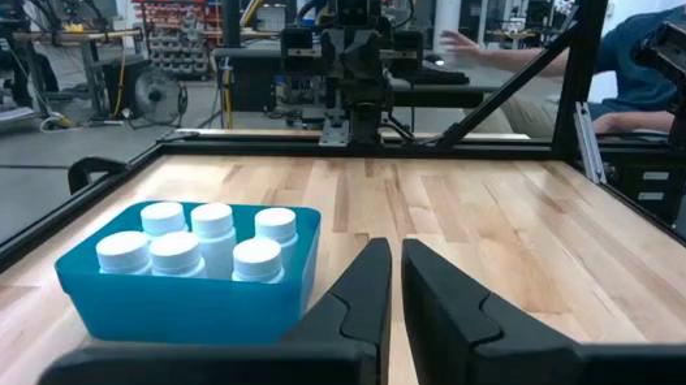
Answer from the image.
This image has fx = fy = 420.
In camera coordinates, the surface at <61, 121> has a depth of 362.3 cm.
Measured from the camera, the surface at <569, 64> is 72.0 cm away.
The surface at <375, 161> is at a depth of 73.8 cm.
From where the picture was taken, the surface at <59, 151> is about 320.9 cm away.
